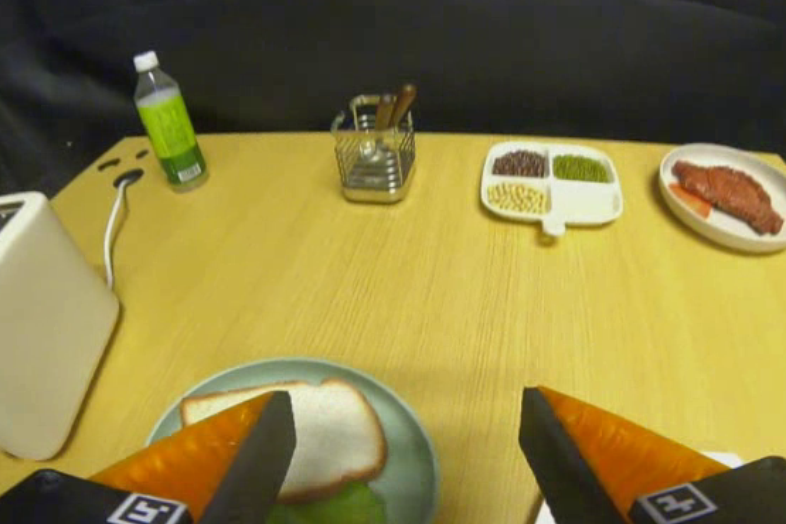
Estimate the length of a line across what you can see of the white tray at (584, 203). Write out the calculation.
Actual size ≈ 16.1 cm
Opposite edges: (481, 181), (622, 196)
Size in pixels = sqrt((622 - 481)^2 + (196 - 181)^2) = 142 px
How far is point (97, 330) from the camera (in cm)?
34.1
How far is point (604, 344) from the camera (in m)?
0.342
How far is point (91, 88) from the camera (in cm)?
73.6
